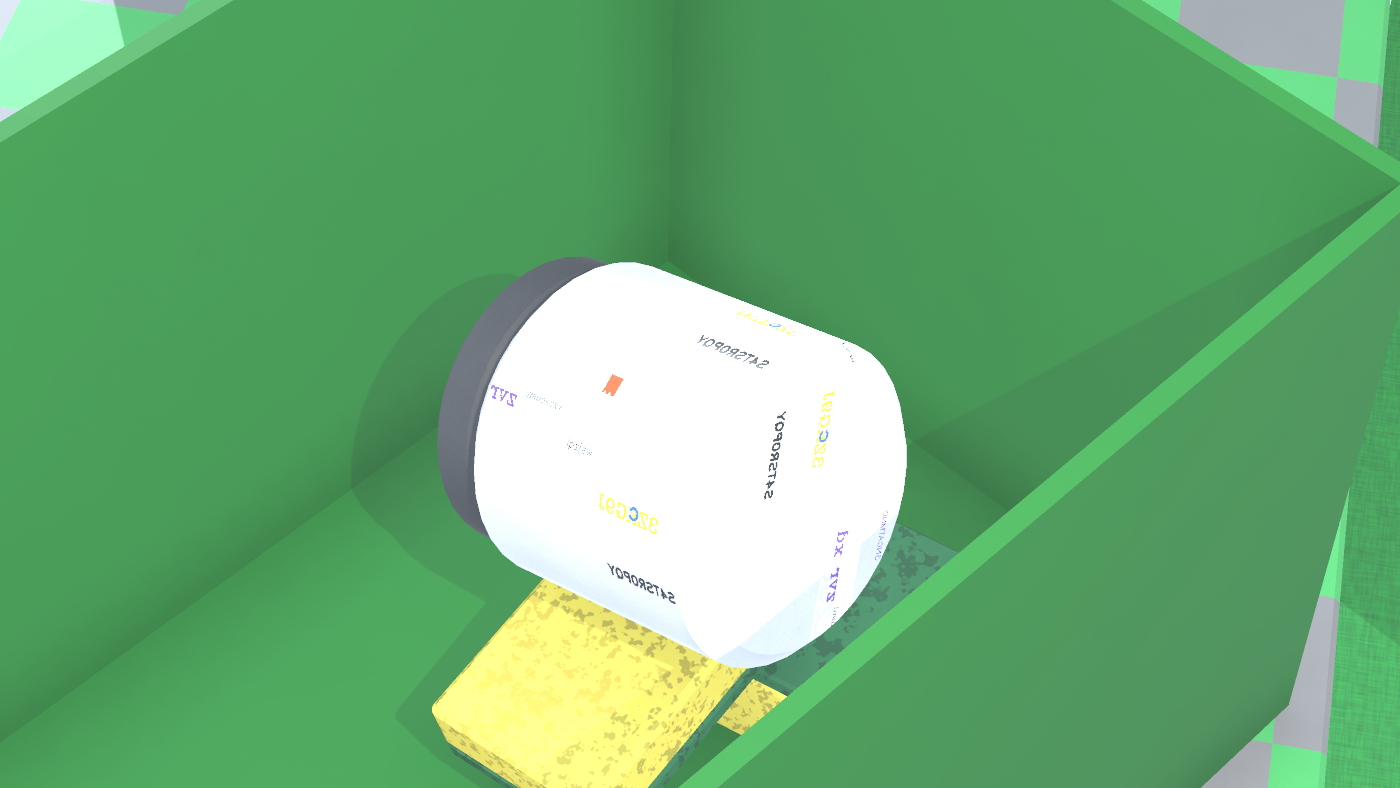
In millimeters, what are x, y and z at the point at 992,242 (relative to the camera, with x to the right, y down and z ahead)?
(84, -44, 915)

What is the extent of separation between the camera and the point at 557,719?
0.867m

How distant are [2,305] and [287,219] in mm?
98

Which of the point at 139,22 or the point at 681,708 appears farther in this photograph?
the point at 139,22

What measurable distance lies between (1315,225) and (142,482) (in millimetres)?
335

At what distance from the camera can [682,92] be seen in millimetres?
990

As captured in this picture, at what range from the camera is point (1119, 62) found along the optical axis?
32.68 inches

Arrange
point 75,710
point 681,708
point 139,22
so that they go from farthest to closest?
point 139,22, point 75,710, point 681,708

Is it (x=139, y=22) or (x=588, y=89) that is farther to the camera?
(x=139, y=22)

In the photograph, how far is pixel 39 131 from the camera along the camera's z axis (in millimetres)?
785

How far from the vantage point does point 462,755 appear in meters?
0.890

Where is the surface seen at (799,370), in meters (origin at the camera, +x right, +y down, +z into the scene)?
(0.025, -0.006, 0.803)

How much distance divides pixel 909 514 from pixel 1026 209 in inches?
5.11

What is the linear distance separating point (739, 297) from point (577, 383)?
0.221m

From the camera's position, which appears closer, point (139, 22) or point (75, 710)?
point (75, 710)

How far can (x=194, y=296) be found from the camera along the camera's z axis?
2.856 ft

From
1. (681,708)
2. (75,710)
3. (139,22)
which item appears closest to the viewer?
(681,708)

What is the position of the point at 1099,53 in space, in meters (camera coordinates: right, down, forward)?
(0.105, -0.089, 0.834)

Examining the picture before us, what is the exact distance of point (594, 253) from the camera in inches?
39.97

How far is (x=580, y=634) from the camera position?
88.2 cm

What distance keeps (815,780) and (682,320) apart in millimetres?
165

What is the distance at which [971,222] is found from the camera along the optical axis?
0.917 m

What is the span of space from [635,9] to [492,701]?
0.218 metres
